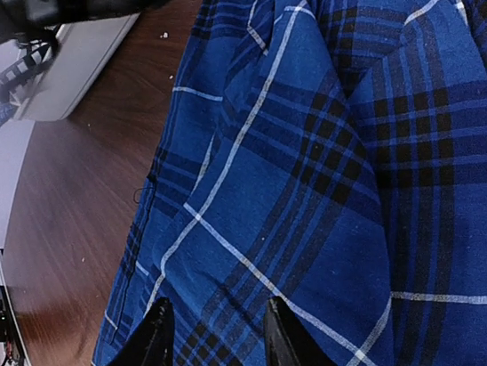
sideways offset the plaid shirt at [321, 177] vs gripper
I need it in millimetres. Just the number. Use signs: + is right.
44
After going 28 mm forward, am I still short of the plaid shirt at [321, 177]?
yes
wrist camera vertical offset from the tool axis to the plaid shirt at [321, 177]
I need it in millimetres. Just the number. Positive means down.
-28
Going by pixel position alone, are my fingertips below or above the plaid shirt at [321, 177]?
below
